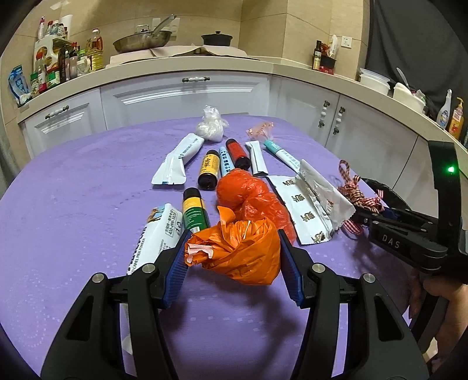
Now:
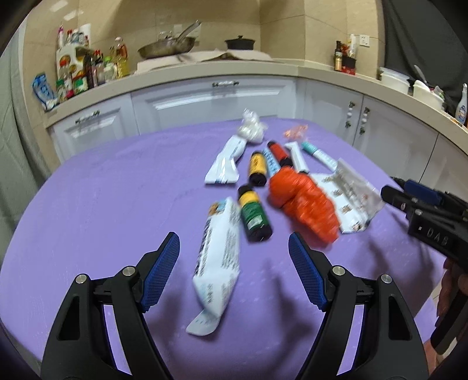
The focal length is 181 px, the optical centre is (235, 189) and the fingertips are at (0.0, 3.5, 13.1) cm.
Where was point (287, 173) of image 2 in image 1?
[236, 176]
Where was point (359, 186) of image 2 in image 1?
[323, 192]
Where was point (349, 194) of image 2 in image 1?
[313, 200]
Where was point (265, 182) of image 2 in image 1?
[215, 185]
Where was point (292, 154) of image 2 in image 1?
[251, 154]
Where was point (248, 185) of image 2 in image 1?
[196, 187]
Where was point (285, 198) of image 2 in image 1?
[234, 204]
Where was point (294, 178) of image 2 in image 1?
[242, 182]
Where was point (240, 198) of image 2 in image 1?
[184, 202]
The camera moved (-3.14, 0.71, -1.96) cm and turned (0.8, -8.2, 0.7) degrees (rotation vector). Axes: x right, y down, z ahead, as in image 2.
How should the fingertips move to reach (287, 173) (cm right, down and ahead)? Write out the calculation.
In image 1: (236, 176)
Lens distortion: too large to triangulate
Depth by eye ≈ 19.5 cm
Right of the camera ≈ 5.8 cm
Down from the camera ≈ -1.8 cm
Offset = (right, down, depth) - fingertips = (5.8, -1.8, 19.5) - (0.0, 3.5, 13.1) = (5.8, -5.3, 6.4) cm
Between the fingers? no
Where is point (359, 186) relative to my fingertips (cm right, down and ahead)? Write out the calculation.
In image 1: (323, 192)
Lens distortion: too large to triangulate
Depth by eye ≈ 18.8 cm
Right of the camera ≈ 15.5 cm
Down from the camera ≈ -0.3 cm
Offset = (right, down, depth) - fingertips = (15.5, -0.3, 18.8) - (0.0, 3.5, 13.1) = (15.5, -3.8, 5.7) cm
Between the fingers? no
